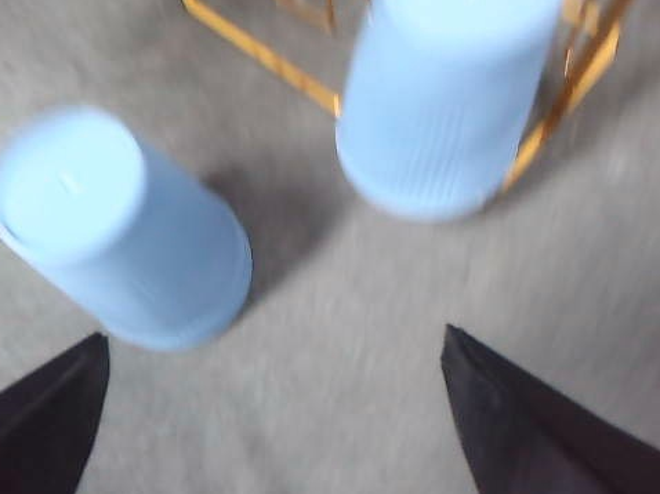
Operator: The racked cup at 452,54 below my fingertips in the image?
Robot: No.
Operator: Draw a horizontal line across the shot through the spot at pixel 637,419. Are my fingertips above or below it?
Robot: Above.
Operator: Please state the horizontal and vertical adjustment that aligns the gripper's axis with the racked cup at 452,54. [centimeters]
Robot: Right by 5.3 cm, up by 4.5 cm.
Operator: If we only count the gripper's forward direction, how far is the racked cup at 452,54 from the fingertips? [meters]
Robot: Approximately 0.090 m.
